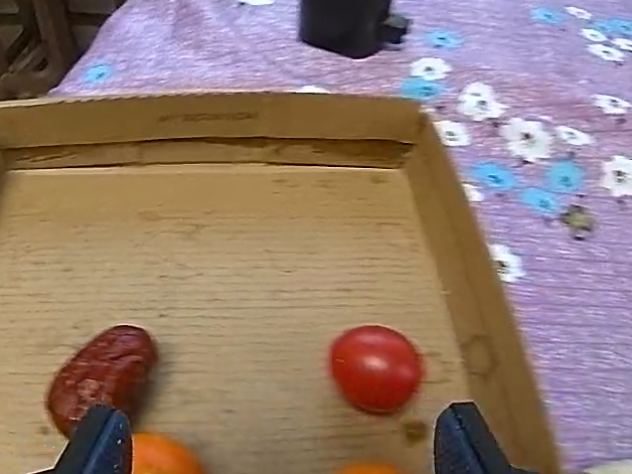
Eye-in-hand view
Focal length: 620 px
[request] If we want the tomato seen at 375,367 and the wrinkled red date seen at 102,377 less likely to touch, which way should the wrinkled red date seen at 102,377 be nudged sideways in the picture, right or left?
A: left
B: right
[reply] A
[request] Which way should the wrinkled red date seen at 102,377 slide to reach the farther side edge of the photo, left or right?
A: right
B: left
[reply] A
